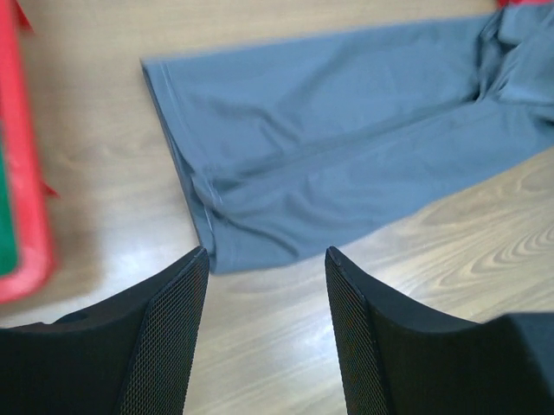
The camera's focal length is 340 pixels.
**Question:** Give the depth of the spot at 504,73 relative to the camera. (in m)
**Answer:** 0.418

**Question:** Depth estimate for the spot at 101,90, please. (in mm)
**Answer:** 297

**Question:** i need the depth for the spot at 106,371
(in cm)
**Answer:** 6.3

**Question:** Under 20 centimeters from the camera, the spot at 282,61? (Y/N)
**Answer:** N

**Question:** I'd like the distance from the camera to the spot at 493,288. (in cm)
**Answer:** 37.2

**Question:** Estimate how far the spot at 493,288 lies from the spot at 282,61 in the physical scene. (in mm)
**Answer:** 337

